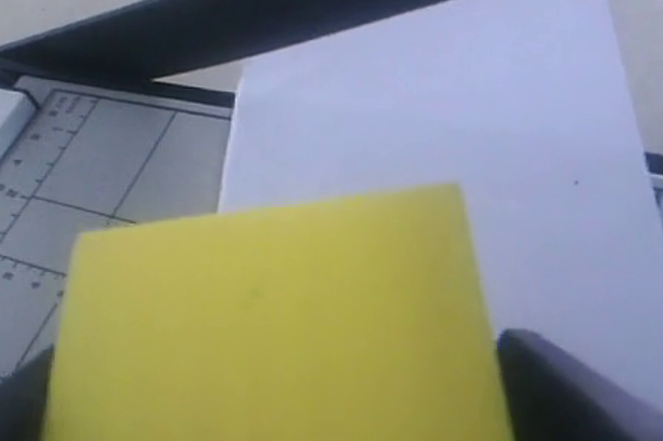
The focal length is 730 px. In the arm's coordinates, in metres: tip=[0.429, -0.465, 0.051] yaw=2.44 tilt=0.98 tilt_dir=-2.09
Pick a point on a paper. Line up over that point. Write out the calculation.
Paper: at (444, 122)
Spot straight below the gripper: (303, 416)
Gap right in the image ≈ 0.029 m
Gap up in the image ≈ 0.088 m
Image right, in the arm's axes = (cos(yaw), sin(yaw)) = (cos(2.44), sin(2.44)) = (-0.764, 0.645)
Image up, in the arm's axes = (-sin(yaw), cos(yaw)) = (-0.645, -0.764)
Move = gap right × image right + gap up × image up = 0.029 × (-0.764, 0.645) + 0.088 × (-0.645, -0.764) = (-0.079, -0.049) m
Target = tip + move = (0.429, -0.465) + (-0.079, -0.049) = (0.350, -0.514) m
Length of the move = √((-0.079)² + (-0.049)²) = 0.093 m
Lined up to begin with (within 0.02 m)? 0.093 ≥ 0.02, so no
